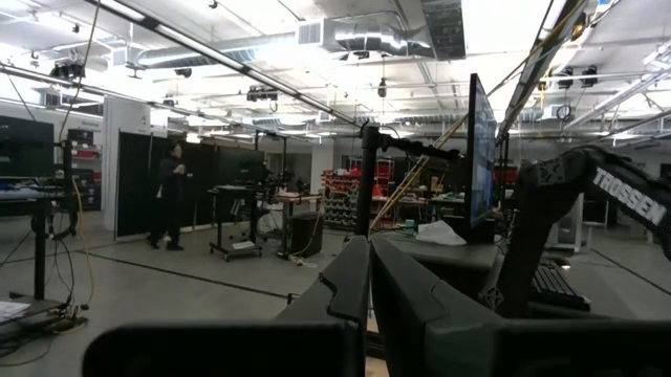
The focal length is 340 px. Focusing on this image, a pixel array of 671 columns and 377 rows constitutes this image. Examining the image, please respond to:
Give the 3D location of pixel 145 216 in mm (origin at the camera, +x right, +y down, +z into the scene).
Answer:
(-2906, 385, 5077)

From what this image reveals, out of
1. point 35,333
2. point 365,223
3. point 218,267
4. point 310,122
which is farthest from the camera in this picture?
point 310,122

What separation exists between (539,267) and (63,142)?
3124 millimetres

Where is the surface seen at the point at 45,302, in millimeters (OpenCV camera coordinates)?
(-2249, 857, 2581)

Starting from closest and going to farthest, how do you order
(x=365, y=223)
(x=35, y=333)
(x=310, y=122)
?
(x=365, y=223)
(x=35, y=333)
(x=310, y=122)

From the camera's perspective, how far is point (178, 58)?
166.38 inches

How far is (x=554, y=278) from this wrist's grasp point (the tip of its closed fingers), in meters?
1.08

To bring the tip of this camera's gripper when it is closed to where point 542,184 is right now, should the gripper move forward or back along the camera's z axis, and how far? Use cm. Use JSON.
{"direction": "forward", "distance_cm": 36.5}

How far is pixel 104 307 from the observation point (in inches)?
112.86

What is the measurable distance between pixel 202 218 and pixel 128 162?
1.35 metres

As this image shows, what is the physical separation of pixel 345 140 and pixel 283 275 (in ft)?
8.75

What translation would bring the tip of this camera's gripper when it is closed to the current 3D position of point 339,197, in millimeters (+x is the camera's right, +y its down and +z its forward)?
(0, 86, 5234)

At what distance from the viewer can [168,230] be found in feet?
17.01

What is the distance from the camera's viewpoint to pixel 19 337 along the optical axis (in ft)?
7.61

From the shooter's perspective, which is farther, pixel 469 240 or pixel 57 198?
pixel 57 198

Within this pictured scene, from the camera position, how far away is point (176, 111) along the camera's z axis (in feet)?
17.93

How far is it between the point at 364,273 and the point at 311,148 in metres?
5.78

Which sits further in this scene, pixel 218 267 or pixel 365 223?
pixel 218 267

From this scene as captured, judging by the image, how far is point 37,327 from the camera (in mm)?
2403

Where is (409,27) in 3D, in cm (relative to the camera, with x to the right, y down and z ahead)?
(74.6, -171.5, 355.6)

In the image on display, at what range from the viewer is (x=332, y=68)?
4.85 metres

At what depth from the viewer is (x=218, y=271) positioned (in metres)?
3.94

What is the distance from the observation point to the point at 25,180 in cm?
239.4

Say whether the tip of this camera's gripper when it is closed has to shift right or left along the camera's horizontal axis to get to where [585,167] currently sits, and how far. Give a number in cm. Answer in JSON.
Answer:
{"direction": "right", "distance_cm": 30.2}

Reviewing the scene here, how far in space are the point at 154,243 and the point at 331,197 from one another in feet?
8.86

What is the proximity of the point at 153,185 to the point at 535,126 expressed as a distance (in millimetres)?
5814

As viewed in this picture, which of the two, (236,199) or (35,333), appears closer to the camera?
(35,333)
